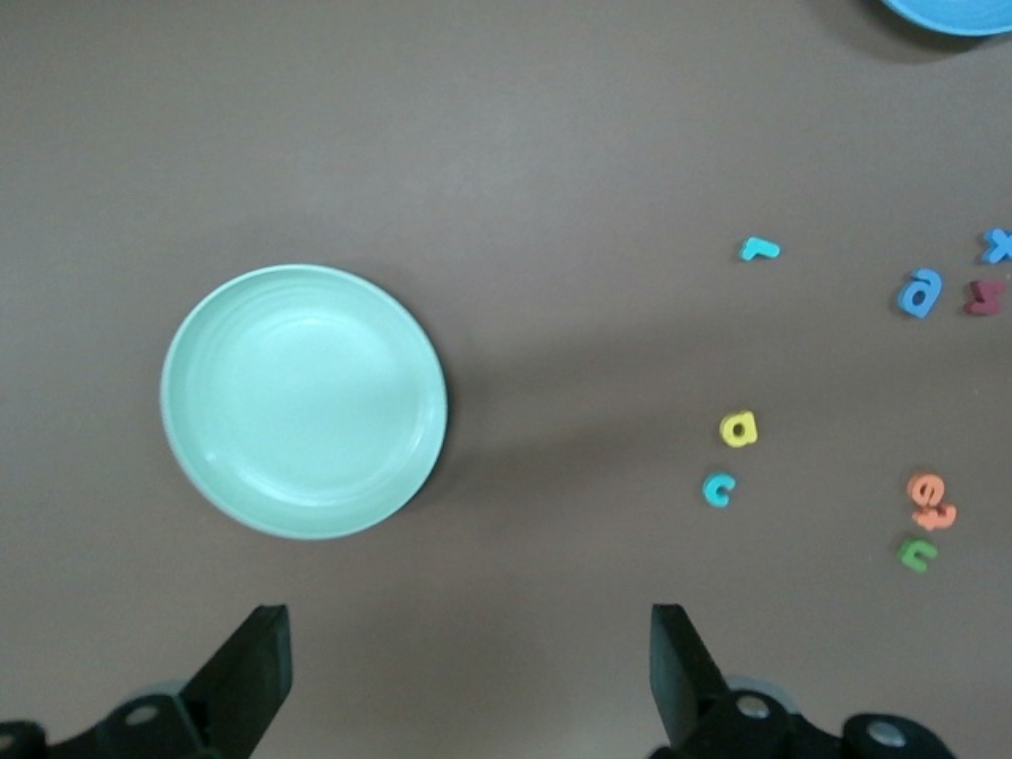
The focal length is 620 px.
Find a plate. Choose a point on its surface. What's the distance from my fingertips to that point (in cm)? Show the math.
Where the fingertips would meet: pixel (472, 618), depth ≈ 16.4 cm
Plate: pixel (304, 388), depth ≈ 44.6 cm
Forward = object depth − fingertip depth = 44.6 − 16.4 = 28.2 cm
Right of the fingertips ≈ -14.0 cm
Down from the fingertips ≈ -6.1 cm
Distance = √(forward² + right² + down²) = √(28.2² + (-14.0)² + (-6.1)²) = 32.1 cm
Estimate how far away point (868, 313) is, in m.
0.456
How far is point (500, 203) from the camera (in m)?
0.431
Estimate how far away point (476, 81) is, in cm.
41.4
